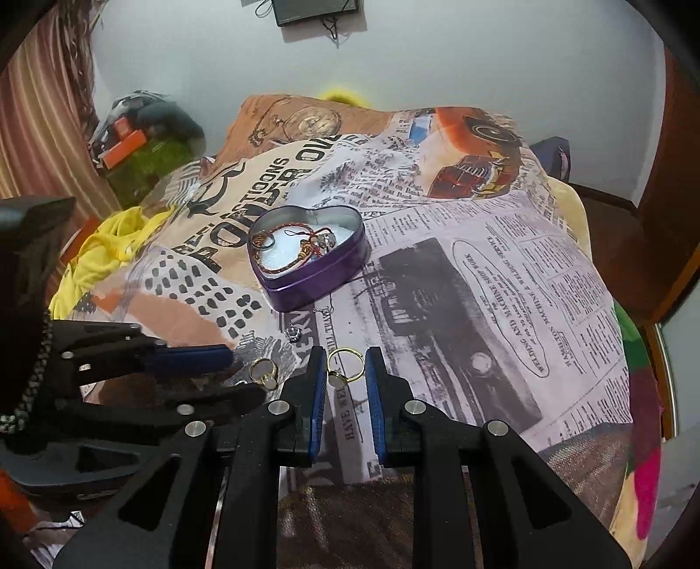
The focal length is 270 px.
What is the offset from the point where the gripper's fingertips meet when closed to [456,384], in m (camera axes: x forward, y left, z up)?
(0.004, -0.062, -0.016)

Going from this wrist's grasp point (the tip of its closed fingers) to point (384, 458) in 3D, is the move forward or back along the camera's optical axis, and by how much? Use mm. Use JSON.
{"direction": "back", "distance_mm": 65}

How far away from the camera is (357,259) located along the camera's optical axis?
8.43 inches

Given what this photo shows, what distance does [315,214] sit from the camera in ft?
0.775

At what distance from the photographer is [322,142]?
1.177ft

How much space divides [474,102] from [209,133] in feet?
5.074

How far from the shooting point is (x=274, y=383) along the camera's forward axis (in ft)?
0.517

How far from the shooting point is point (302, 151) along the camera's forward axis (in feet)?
1.146

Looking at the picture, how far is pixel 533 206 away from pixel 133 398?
0.432 metres

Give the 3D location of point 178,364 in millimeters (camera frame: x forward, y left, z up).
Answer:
(131, 94, -43)

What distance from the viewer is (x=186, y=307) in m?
0.194

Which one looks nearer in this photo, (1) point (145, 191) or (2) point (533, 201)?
(2) point (533, 201)

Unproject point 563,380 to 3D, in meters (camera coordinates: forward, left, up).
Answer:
(0.119, -0.139, -0.057)

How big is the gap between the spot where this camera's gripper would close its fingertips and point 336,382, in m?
0.028

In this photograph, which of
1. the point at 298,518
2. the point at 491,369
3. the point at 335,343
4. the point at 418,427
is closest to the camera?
the point at 418,427

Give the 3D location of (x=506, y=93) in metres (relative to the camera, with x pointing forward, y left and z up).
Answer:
(0.885, -0.825, 0.972)

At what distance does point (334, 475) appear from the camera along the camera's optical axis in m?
0.112

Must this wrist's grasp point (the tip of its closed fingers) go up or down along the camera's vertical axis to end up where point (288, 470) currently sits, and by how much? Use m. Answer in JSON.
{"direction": "down", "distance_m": 0.057}

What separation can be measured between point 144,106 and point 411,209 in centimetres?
177.3

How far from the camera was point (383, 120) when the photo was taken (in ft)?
2.030

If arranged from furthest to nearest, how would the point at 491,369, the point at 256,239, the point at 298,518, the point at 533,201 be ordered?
1. the point at 533,201
2. the point at 256,239
3. the point at 491,369
4. the point at 298,518

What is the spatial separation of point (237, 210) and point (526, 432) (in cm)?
31.4

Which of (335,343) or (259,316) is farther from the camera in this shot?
(259,316)

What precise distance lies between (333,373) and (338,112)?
61.1 cm

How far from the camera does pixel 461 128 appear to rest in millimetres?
487

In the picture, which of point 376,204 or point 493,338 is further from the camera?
point 376,204

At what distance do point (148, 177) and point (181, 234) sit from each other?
1.191 meters
